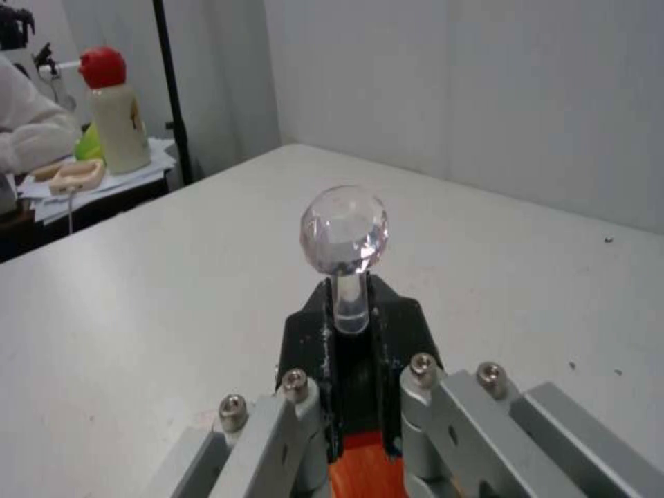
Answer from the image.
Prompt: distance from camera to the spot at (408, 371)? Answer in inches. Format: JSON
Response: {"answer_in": 3.6}

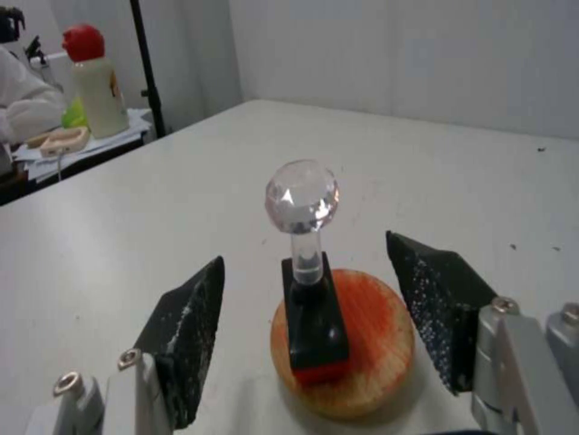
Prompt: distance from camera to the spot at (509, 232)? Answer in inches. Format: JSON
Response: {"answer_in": 8.1}

